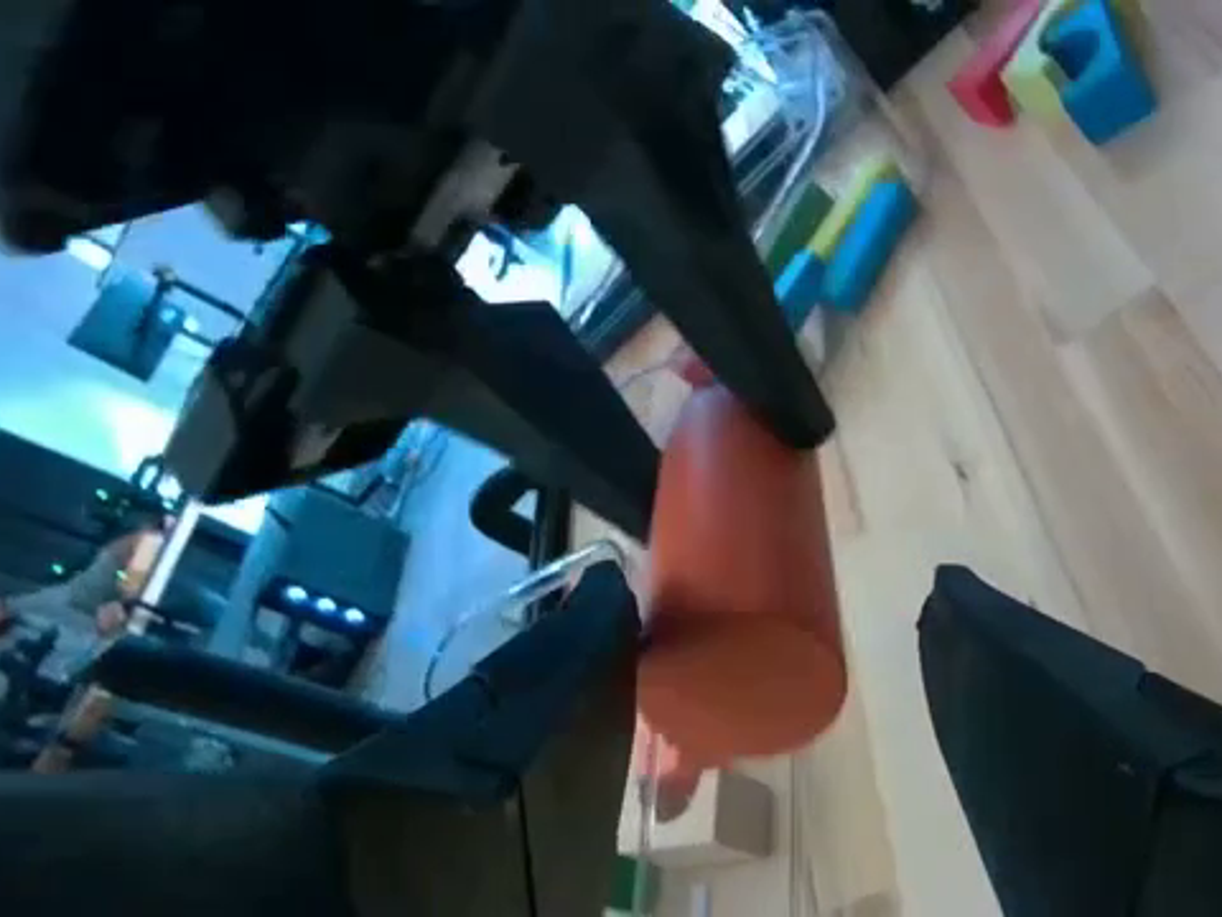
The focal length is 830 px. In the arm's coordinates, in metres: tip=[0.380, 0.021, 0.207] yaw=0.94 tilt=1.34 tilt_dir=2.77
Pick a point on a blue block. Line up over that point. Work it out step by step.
Blue block: at (1108, 98)
Spot straight below the gripper: (776, 610)
Gap right in the image: about 0.099 m
Gap up in the image: about 0.310 m
Image right, in the arm's axes = (cos(yaw), sin(yaw)) = (cos(0.94), sin(0.94)) = (0.590, 0.808)
Image up, in the arm's axes = (-sin(yaw), cos(yaw)) = (-0.808, 0.590)
Move = gap right * image right + gap up * image up = 0.099 * (0.590, 0.808) + 0.310 * (-0.808, 0.590) = (-0.192, 0.263) m
Target = tip + move = (0.380, 0.021) + (-0.192, 0.263) = (0.188, 0.284) m
Distance to move = sqrt((-0.192)^2 + 0.263^2) = 0.326 m
Lined up to begin with (within 0.02 m)? 0.326 >= 0.02, so no
